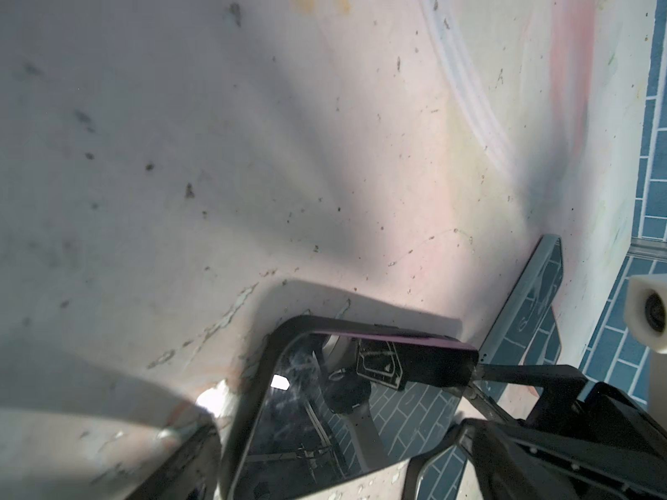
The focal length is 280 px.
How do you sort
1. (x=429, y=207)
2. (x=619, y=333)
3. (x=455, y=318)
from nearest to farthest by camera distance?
(x=429, y=207), (x=455, y=318), (x=619, y=333)

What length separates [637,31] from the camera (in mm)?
276

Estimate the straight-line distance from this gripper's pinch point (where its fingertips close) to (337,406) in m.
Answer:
0.028

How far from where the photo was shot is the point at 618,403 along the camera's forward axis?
13.1 centimetres

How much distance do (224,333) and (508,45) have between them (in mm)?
188

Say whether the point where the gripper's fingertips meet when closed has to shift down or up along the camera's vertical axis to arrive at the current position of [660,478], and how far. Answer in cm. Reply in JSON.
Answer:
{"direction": "down", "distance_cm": 1.7}

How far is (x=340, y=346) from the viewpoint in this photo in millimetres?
111

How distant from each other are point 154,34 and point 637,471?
193 mm

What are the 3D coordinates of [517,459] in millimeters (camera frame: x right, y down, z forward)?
(47, 50, 66)

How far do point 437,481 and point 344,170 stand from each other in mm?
228

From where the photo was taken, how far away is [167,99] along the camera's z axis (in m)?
0.071

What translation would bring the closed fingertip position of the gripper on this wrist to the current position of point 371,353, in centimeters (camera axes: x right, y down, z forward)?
(1.4, -1.5, 3.2)

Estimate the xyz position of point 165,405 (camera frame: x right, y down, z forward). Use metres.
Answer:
(-0.050, 0.043, 0.082)

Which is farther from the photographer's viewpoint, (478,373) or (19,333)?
(478,373)

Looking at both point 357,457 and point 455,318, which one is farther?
point 455,318

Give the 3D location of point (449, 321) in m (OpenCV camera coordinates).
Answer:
(0.076, 0.044, 0.177)

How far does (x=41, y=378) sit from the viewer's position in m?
0.065

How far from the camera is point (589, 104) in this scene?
0.243m

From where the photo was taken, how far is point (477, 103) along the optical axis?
0.146 metres

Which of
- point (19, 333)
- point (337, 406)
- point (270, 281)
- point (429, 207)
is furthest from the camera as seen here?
point (429, 207)

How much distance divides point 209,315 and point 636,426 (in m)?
0.187

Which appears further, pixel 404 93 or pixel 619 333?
pixel 619 333

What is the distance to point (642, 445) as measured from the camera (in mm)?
108

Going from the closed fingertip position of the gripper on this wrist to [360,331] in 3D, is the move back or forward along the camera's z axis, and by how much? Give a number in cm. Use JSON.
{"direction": "forward", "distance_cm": 2.6}

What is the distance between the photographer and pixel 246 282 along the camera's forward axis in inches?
3.57

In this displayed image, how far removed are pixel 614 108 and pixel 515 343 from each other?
259 mm
